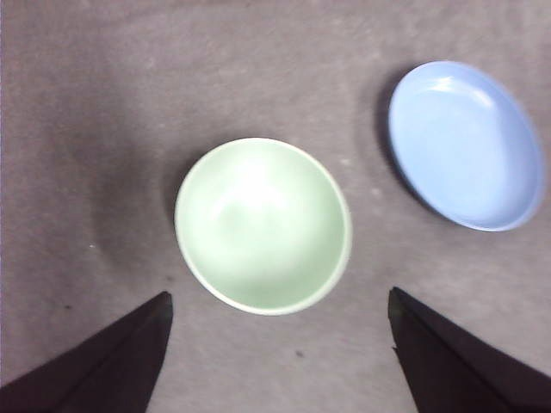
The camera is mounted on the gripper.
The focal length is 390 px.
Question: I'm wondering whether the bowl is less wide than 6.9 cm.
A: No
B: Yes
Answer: A: No

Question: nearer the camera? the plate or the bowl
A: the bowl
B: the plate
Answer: A: the bowl

